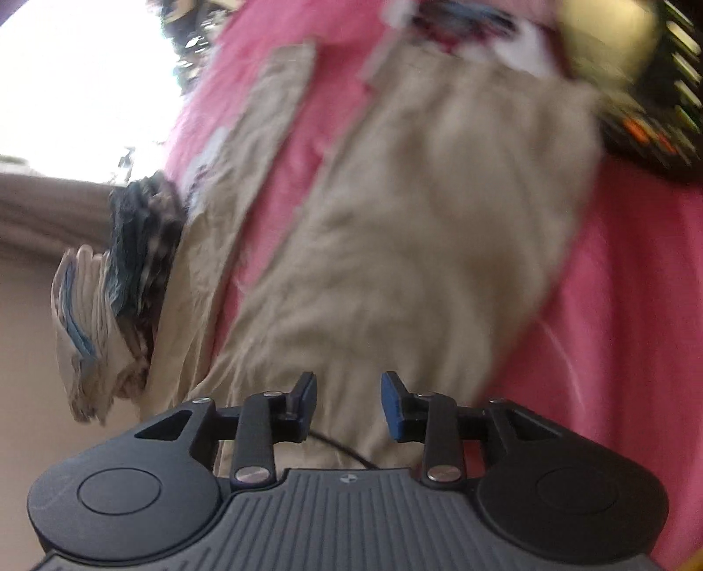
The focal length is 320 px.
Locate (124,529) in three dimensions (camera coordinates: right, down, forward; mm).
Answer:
(-37, 39, 32)

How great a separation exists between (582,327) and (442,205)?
0.313 feet

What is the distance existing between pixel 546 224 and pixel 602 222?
0.028 meters

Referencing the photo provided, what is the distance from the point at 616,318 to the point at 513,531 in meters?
0.115

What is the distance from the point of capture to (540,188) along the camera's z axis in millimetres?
131

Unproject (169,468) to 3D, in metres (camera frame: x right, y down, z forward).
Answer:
(-0.036, 0.036, 0.050)

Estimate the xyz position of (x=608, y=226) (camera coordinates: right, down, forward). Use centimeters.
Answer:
(11.5, -2.8, 11.2)

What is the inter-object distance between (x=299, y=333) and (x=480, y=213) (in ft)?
0.469

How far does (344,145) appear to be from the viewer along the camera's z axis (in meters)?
0.227

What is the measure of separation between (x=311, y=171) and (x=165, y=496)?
0.251 meters

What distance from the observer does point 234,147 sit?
377 mm

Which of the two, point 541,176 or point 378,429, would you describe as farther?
point 378,429

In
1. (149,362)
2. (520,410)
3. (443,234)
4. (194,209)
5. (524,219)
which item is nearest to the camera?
(520,410)

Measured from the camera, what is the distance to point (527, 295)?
137 millimetres

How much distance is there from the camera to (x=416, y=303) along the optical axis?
0.574 feet

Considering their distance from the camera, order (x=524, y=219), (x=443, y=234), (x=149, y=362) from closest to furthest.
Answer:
(x=524, y=219), (x=443, y=234), (x=149, y=362)

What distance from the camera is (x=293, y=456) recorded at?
0.227 m

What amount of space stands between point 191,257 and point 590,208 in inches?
17.59

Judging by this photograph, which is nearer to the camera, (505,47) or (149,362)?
(505,47)

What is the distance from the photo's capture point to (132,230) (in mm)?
452

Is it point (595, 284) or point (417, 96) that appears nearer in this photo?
point (595, 284)

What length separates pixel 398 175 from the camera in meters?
0.189

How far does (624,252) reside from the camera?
0.107m
